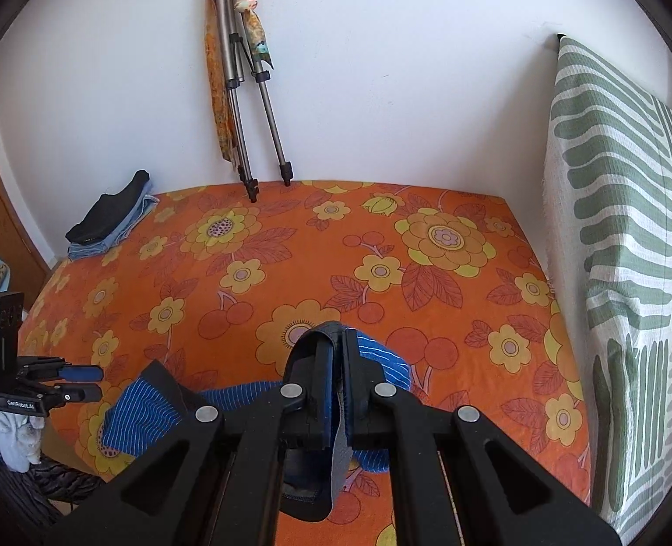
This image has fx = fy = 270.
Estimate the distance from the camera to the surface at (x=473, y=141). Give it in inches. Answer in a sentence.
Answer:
That's 17.5 in.
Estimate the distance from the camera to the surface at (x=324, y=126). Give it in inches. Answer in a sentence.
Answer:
That's 19.1 in.
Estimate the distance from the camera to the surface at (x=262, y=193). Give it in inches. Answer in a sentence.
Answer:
That's 21.8 in.
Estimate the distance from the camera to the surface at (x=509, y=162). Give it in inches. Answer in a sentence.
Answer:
That's 17.8 in.
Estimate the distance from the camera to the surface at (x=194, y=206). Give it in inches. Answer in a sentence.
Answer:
That's 21.8 in.
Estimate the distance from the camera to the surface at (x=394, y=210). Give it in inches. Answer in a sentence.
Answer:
That's 18.9 in.
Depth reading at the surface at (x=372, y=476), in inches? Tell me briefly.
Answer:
Somewhere near 7.7 in.
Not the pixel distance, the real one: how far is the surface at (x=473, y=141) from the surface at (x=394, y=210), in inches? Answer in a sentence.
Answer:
I get 9.0 in.
